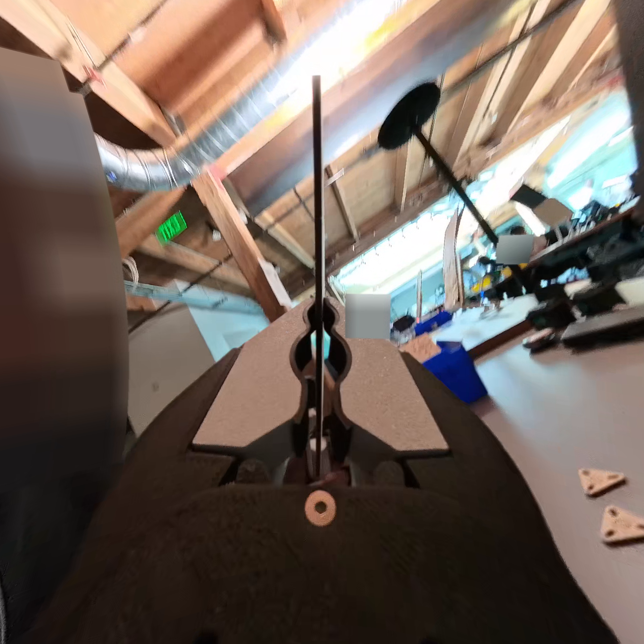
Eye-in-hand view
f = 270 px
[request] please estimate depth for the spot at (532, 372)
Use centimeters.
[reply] 46.0 cm
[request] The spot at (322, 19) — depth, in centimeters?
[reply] 169.1 cm
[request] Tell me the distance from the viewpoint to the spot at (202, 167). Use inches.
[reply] 80.1 in
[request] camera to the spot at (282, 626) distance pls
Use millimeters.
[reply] 38 mm
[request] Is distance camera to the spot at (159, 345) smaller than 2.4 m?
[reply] No
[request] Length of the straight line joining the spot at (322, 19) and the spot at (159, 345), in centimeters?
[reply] 439.7 cm
